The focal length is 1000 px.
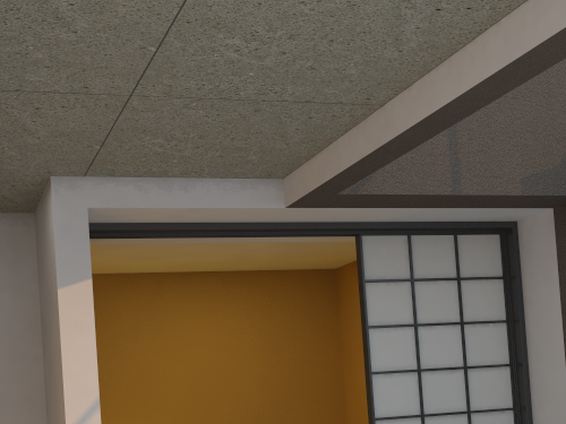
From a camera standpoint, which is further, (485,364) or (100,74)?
(485,364)

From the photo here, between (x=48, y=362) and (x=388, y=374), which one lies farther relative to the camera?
(x=388, y=374)

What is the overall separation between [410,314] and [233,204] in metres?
1.35

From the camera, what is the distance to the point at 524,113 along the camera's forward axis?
527cm

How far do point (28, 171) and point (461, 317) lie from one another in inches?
103

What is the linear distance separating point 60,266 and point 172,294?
342 centimetres

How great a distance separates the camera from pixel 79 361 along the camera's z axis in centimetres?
458

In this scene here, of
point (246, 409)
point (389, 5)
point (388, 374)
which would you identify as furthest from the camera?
point (246, 409)

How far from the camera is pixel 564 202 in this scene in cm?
547

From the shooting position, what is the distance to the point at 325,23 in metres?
3.13

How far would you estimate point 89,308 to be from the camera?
4.65 meters

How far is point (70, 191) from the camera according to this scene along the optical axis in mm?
4733

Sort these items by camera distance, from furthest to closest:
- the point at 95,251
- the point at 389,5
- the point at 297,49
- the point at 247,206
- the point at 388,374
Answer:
the point at 95,251 → the point at 388,374 → the point at 247,206 → the point at 297,49 → the point at 389,5

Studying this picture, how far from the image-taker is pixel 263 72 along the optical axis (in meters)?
3.53

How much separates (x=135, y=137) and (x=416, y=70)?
122 cm

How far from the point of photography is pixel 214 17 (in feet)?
9.94

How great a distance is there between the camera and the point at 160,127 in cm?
407

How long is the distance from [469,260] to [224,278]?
2802 millimetres

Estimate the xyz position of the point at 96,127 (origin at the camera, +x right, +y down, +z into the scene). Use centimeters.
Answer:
(-73, -32, 400)

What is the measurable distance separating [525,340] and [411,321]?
27.6 inches

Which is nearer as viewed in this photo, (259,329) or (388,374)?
(388,374)

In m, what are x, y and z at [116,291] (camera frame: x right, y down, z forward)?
(-1.32, 0.62, 7.89)

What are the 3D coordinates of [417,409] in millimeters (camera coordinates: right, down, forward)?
(765, 1120, 5592)
